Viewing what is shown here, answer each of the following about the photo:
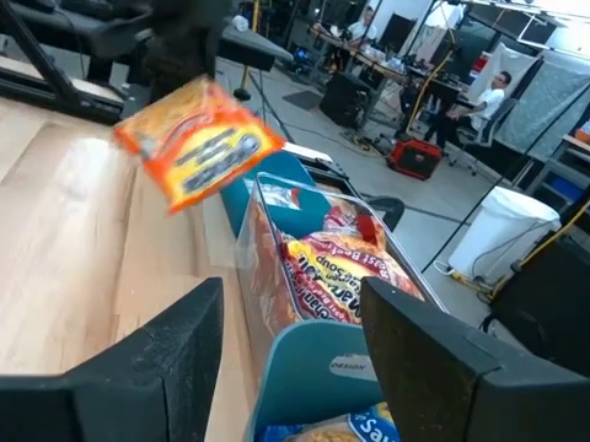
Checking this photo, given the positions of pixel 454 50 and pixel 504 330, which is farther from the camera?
pixel 454 50

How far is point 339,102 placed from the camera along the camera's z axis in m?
4.566

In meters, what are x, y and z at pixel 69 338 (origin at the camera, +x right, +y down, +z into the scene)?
(-0.179, 0.093, 0.297)

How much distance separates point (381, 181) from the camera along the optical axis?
3.595 meters

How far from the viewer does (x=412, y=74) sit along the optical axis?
13.073ft

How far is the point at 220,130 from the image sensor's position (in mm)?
368

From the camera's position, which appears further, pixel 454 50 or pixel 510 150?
pixel 510 150

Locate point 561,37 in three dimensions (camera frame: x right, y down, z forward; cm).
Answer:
(271.7, -188.8, 432.4)

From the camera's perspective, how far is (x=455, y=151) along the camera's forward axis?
5018 mm

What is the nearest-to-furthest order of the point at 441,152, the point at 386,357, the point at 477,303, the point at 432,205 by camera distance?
1. the point at 386,357
2. the point at 477,303
3. the point at 432,205
4. the point at 441,152

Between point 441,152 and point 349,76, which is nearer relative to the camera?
point 441,152

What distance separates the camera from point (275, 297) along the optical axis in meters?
0.331

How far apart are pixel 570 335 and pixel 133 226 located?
7.511ft

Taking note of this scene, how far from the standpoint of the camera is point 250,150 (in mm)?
356

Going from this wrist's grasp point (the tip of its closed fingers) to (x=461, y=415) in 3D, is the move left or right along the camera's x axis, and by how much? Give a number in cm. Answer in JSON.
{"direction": "right", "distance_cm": 2.5}

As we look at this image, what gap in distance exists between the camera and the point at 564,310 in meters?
2.088

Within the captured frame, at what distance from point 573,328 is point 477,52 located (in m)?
3.054

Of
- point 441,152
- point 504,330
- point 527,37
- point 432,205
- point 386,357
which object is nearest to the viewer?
point 386,357

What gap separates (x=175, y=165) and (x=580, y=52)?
5192 mm

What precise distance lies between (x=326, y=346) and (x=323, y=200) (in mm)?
256

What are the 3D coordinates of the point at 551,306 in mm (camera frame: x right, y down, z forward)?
(1302, 437, 2139)

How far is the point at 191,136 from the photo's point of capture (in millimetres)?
368

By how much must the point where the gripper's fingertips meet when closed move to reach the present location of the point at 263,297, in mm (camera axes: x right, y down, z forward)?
(-30, 51, 251)

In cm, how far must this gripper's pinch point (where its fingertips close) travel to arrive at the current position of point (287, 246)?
23.4

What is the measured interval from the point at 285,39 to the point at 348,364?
4942 mm

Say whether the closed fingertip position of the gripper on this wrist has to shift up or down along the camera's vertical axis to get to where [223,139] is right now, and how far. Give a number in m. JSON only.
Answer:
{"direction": "up", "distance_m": 0.095}

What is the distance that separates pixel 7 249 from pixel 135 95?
0.446 meters
